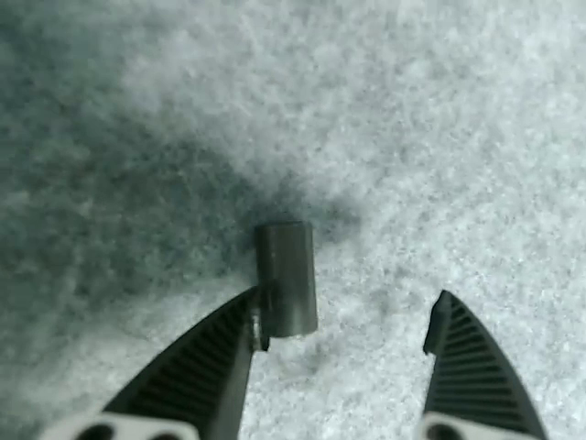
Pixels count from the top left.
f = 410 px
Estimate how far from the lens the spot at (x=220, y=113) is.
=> 12.7 cm.
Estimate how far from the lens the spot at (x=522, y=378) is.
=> 18.6 cm.
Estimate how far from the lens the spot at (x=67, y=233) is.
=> 11.2 cm.
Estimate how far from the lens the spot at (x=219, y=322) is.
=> 10.6 cm.
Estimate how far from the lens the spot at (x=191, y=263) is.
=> 12.6 cm.
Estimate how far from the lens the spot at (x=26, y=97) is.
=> 10.7 cm.
